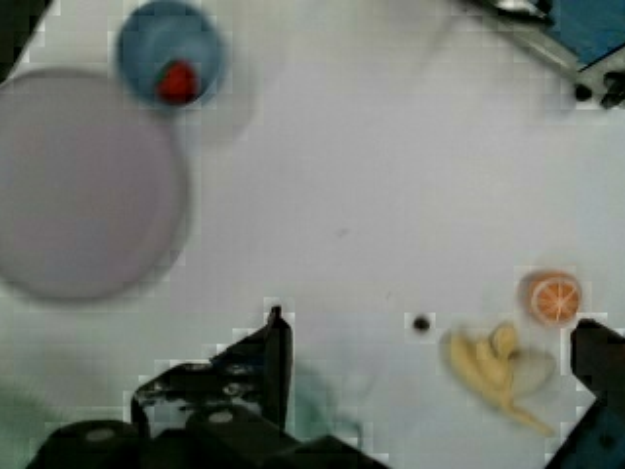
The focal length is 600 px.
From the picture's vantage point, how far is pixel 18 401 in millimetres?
566

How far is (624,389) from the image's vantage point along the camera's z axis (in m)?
0.15

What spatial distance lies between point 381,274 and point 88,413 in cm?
30.8

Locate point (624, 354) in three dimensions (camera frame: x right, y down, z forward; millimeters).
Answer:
(76, 29, 148)

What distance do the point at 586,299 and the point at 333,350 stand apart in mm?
258

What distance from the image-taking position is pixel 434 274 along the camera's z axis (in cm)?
60.0

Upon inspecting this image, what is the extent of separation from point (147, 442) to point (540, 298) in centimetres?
55.0

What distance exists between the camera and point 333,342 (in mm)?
588

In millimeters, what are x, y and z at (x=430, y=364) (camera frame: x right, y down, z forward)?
(116, 127, 594)

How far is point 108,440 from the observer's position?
0.09 metres

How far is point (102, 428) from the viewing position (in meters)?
0.10

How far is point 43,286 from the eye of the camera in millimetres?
566

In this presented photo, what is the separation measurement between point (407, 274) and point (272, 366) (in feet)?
1.59

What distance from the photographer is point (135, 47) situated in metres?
0.56

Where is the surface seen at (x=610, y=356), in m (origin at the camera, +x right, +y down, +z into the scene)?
(0.074, 0.030, 0.151)

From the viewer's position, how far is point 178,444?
0.334 ft

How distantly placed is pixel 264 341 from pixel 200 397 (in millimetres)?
27
